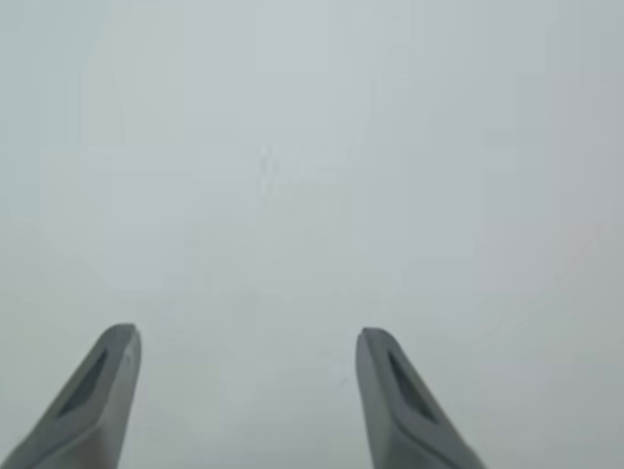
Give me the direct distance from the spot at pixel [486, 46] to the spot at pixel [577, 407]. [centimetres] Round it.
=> 43
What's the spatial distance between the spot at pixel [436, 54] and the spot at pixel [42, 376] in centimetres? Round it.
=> 59
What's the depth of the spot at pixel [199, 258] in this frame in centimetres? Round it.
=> 62
